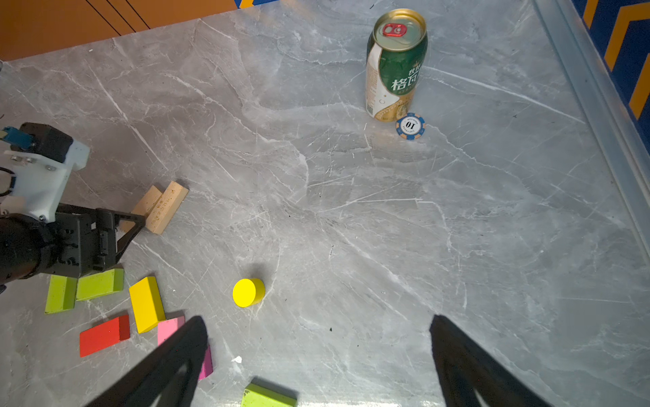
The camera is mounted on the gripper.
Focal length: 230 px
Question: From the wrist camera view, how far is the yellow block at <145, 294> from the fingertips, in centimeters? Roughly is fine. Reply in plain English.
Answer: The yellow block at <145, 294> lies roughly 33 cm from the fingertips.

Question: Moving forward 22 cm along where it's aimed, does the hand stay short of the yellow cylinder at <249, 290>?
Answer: no

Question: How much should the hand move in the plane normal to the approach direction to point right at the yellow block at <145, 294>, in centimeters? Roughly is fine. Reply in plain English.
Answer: To line the gripper up with the yellow block at <145, 294> in its own frame, it should move 23 cm to the left and 16 cm down.

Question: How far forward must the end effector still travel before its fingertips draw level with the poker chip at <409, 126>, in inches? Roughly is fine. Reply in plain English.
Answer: In the gripper's forward direction, the gap from the tips to the poker chip at <409, 126> measures 11 in.

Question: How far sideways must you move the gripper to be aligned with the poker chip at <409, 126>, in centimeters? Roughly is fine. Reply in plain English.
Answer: Measured sideways from the fingers, the position of the poker chip at <409, 126> is 14 cm to the right.

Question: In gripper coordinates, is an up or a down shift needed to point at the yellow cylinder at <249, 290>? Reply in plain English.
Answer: For pointing at the yellow cylinder at <249, 290>, the required vertical shift in gripper coordinates is down.

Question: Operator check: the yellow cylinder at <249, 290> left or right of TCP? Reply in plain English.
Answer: To grasp the yellow cylinder at <249, 290>, the jaws have to slide left.

